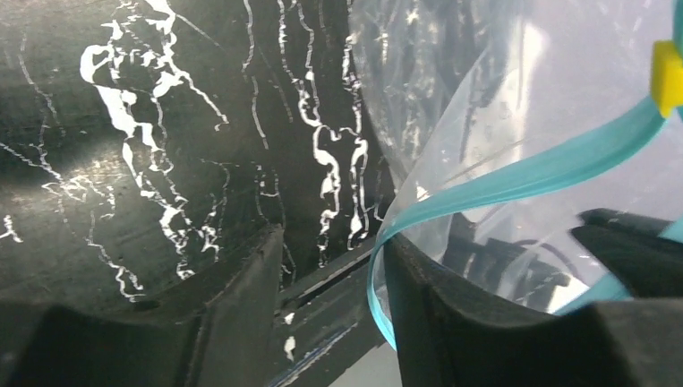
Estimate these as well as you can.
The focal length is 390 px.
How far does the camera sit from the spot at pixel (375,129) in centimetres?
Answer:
about 38 centimetres
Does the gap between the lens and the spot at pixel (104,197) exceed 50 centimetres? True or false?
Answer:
false
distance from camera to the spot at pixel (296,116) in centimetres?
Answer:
about 31 centimetres
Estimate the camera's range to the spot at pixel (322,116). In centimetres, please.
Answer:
about 33 centimetres
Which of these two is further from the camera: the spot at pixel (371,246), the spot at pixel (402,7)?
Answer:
the spot at pixel (371,246)
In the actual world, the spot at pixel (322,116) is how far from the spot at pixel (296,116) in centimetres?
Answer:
about 3 centimetres
